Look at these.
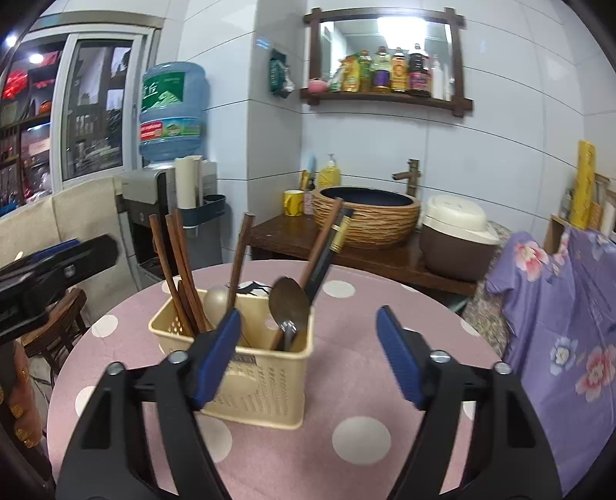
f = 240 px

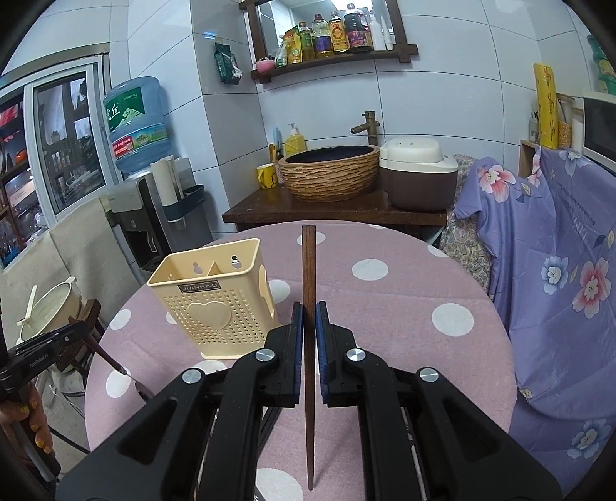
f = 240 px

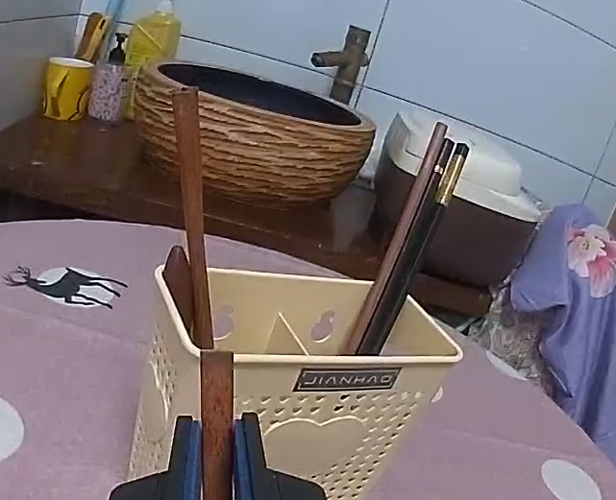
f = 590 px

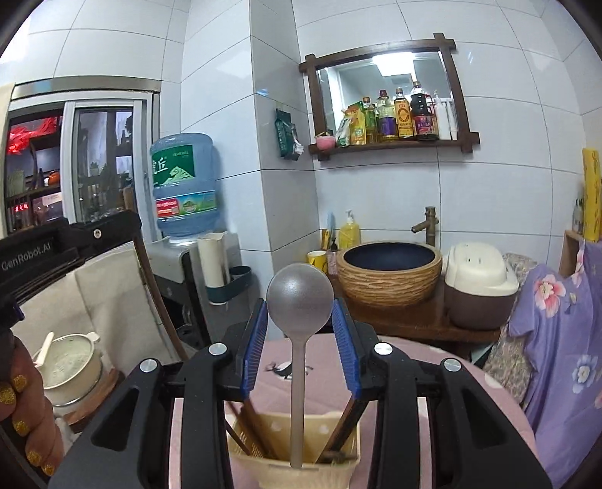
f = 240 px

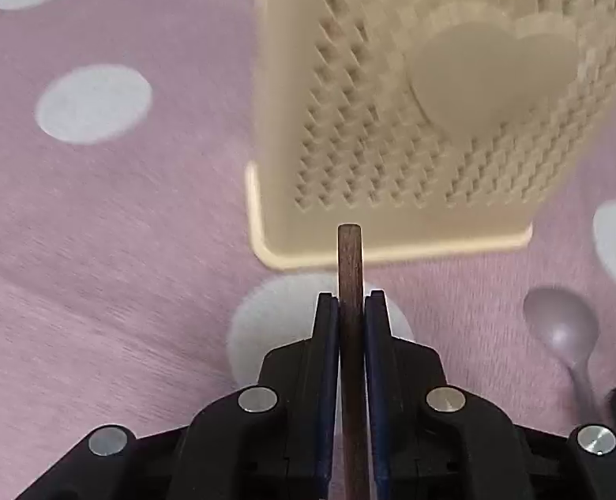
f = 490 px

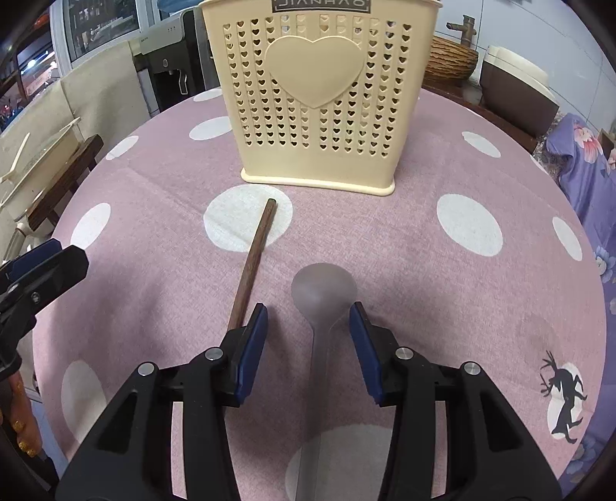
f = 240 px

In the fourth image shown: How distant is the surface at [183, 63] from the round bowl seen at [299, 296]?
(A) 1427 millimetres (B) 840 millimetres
A
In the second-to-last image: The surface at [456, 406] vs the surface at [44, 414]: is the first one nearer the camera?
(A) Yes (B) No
A
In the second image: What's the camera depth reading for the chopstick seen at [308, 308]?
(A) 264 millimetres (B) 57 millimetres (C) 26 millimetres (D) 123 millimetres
D
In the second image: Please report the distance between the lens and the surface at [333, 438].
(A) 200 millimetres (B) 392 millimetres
A
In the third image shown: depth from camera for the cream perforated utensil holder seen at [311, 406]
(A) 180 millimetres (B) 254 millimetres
B
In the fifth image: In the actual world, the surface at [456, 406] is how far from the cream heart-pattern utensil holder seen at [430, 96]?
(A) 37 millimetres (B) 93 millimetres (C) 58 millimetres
B
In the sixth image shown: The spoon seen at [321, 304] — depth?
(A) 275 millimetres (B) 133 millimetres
B
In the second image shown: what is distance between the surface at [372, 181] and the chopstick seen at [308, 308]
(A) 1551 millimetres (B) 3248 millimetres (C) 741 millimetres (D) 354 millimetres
C
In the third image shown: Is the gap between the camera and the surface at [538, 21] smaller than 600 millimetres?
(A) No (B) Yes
A
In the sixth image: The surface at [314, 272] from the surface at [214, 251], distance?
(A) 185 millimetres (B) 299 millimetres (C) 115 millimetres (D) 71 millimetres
D
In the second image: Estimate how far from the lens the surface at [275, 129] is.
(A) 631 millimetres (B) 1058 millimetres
B
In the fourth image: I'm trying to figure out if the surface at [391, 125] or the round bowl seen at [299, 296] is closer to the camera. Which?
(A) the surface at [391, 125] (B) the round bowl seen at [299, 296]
B
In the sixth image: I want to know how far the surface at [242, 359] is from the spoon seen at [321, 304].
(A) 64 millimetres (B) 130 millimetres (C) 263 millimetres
A
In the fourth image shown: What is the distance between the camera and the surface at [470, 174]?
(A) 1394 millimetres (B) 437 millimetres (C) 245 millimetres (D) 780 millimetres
D
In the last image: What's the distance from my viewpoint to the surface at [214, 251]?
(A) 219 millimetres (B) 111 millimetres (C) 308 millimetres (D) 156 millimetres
D
